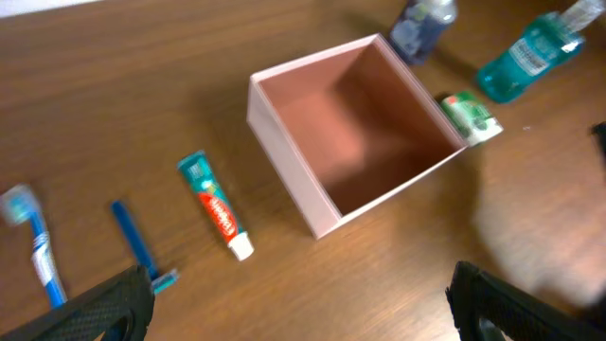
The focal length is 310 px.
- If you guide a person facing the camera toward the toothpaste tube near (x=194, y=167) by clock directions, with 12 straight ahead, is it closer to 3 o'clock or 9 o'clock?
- 3 o'clock
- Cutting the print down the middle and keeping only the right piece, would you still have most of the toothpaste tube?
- No
